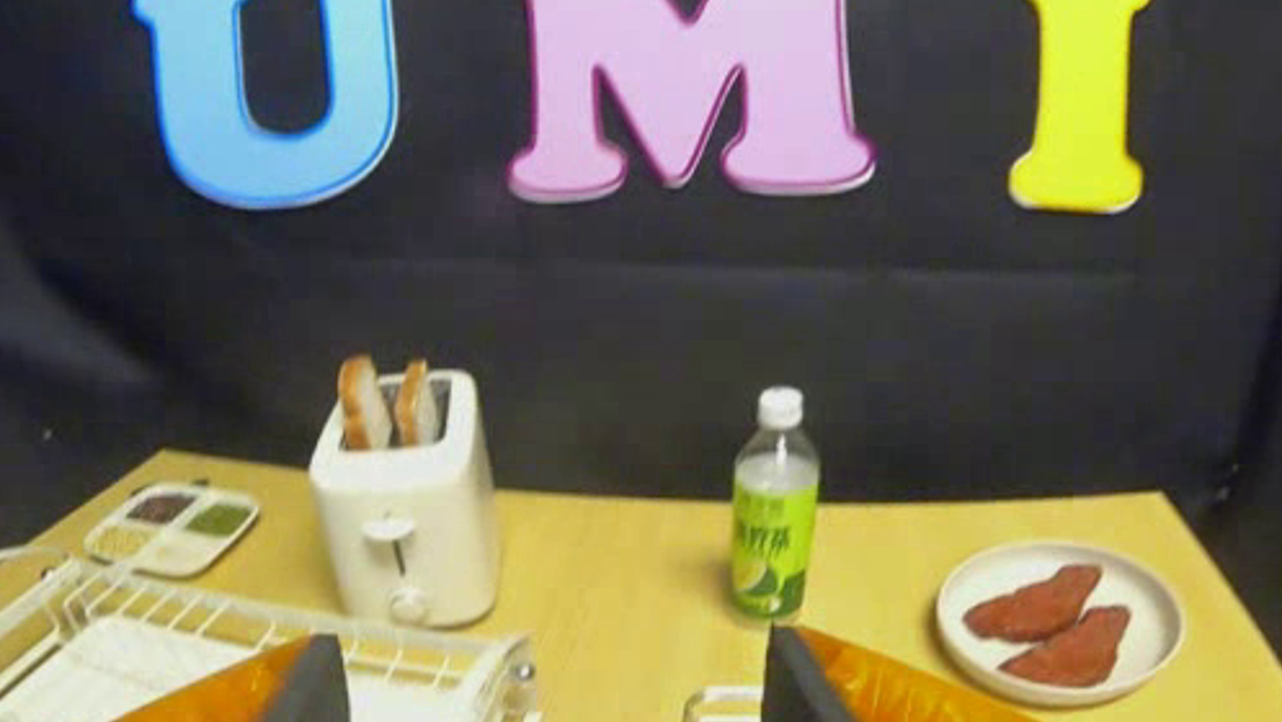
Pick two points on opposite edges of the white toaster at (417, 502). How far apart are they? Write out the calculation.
True size ≈ 12.4 cm
Opposite edges: (321, 519), (492, 490)
Size in pixels = √((492 − 321)² + (519 − 490)²) = 173 px
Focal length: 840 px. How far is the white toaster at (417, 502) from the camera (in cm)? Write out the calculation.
Depth = focal length × true size ÷ size in pixels = 840 × 12.4 ÷ 173 = 60.2 cm
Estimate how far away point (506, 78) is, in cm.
75.8
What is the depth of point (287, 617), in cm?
55.1
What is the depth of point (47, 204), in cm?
87.1
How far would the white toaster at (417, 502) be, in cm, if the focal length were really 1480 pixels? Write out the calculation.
Depth = focal length × true size ÷ size in pixels = 1480 × 12.4 ÷ 173 = 106.1 cm
